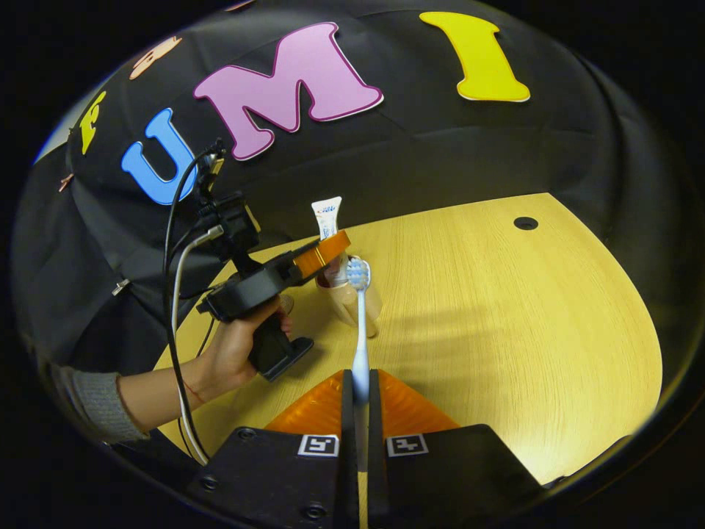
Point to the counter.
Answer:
(511, 330)

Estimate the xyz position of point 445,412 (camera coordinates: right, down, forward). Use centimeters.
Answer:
(10.3, 18.7, 20.0)

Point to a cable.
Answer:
(175, 294)

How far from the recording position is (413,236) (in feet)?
1.680

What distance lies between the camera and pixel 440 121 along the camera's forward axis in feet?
1.226

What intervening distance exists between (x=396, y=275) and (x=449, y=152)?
326 mm

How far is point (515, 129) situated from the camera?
343 mm

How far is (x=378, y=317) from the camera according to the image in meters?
0.364

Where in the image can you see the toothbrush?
[359, 323]

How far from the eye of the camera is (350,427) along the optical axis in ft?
0.242

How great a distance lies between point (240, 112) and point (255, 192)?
24.8 cm

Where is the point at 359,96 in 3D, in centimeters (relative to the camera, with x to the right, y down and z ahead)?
(1.0, -37.1, 34.9)

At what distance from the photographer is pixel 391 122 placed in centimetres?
39.1

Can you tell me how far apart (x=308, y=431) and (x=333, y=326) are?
32.0cm

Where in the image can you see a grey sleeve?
[96,400]

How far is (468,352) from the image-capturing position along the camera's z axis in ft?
0.828

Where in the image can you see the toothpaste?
(327,217)

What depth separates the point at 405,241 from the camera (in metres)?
0.511

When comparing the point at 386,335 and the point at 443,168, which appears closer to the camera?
the point at 386,335

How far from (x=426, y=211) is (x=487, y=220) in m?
0.169

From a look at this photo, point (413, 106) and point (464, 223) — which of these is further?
point (464, 223)

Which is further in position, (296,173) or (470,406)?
(296,173)
